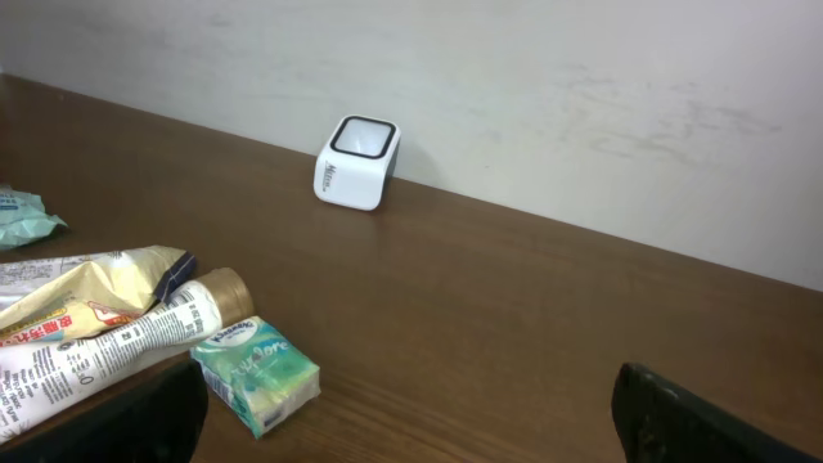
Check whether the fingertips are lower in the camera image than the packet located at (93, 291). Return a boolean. true
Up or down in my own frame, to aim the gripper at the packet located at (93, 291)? down
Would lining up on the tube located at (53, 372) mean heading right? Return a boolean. false
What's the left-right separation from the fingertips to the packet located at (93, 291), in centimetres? 21.9 cm left
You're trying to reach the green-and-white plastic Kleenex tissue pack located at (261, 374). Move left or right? left
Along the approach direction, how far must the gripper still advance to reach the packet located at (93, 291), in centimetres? approx. 16.9 cm
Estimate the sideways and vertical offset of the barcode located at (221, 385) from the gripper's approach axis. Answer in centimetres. 11.8 cm left; 12.6 cm down
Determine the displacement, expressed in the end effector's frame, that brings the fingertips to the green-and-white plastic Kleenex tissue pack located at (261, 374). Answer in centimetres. 9.4 cm left; 12.2 cm down; 13.0 cm forward
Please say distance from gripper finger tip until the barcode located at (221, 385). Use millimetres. approx. 213 mm
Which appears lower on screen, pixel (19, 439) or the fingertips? pixel (19, 439)
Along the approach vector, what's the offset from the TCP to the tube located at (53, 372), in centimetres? approx. 10.2 cm
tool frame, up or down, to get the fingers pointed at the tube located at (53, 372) down
